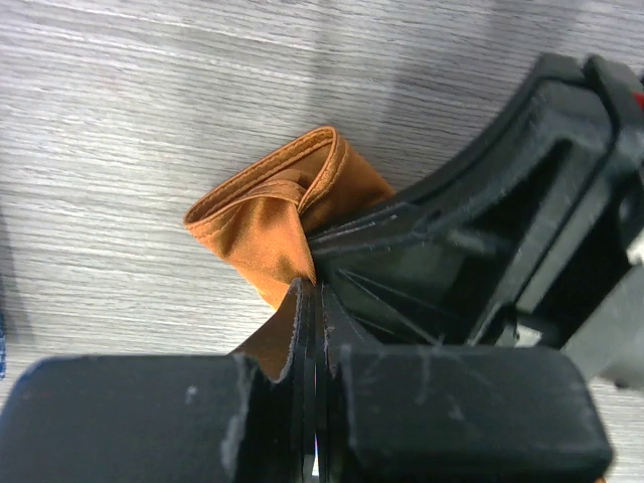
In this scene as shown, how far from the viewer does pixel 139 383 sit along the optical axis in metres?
0.03

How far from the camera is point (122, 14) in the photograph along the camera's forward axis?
136 millimetres

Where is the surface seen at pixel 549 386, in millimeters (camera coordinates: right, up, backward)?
(19, -12, -32)

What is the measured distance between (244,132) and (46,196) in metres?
0.09

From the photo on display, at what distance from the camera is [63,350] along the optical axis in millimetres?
190

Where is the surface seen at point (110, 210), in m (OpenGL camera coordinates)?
(-0.089, 0.014, -0.164)

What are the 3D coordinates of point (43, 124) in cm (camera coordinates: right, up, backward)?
(-10.6, 4.5, -14.8)

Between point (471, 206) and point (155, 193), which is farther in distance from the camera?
point (155, 193)

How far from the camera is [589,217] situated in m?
0.08

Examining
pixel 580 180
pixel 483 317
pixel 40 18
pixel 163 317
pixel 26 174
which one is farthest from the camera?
pixel 163 317

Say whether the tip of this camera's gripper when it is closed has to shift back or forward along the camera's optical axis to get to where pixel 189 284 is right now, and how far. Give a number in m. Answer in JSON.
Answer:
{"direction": "forward", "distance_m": 0.031}

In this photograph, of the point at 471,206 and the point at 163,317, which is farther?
the point at 163,317

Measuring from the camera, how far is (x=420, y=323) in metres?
0.13

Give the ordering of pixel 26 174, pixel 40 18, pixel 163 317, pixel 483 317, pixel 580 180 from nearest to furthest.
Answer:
1. pixel 580 180
2. pixel 483 317
3. pixel 40 18
4. pixel 26 174
5. pixel 163 317

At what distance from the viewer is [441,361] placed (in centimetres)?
3.4

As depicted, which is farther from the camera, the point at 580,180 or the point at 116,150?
the point at 116,150

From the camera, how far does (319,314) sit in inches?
4.50

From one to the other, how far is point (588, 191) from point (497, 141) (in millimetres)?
38

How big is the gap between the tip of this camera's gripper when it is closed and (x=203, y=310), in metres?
0.07

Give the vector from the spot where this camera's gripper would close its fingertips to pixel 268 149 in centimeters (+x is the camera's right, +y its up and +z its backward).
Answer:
(-1.9, 5.6, -0.9)

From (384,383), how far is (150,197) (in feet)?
0.51

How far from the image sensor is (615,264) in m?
0.08

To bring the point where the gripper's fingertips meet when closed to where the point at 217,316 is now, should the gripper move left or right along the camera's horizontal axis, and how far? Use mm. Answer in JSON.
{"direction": "left", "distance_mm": 47}

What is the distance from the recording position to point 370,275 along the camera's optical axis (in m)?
0.13

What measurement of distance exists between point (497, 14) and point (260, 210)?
0.11 metres

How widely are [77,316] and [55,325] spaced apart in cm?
1.2

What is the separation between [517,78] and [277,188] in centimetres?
10.4
